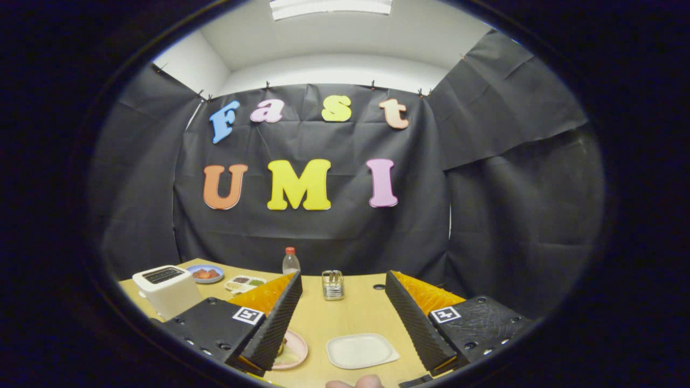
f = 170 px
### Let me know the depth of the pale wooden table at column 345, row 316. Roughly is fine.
40 centimetres, roughly.

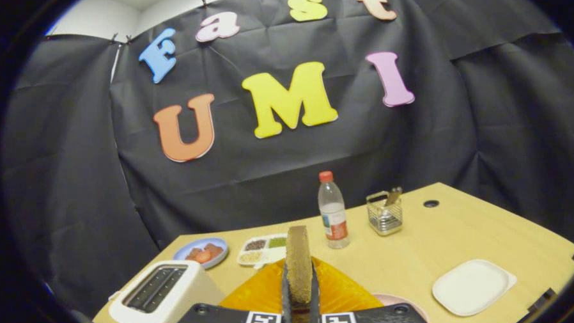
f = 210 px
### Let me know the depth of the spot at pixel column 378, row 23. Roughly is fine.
74 centimetres, roughly.

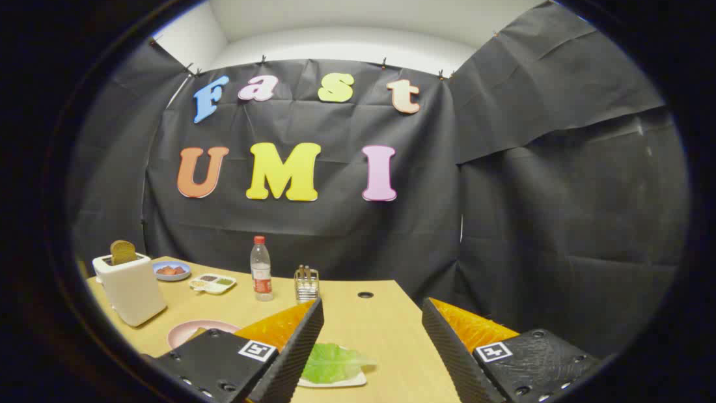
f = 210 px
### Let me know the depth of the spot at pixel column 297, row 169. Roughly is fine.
96 centimetres, roughly.

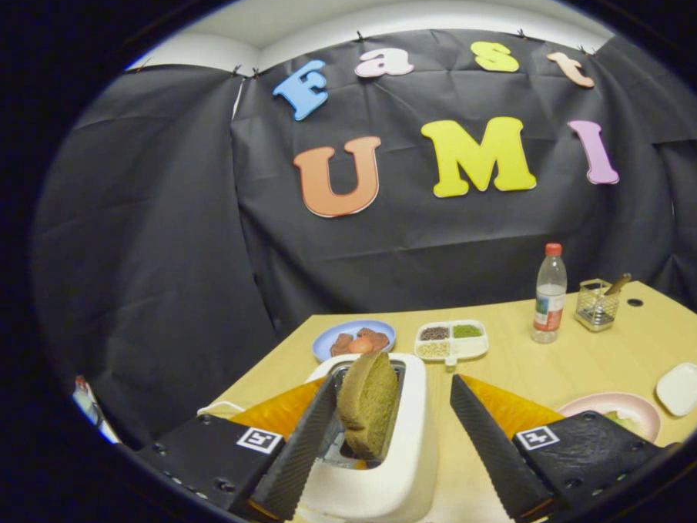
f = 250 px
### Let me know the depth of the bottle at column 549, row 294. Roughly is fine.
35 centimetres, roughly.

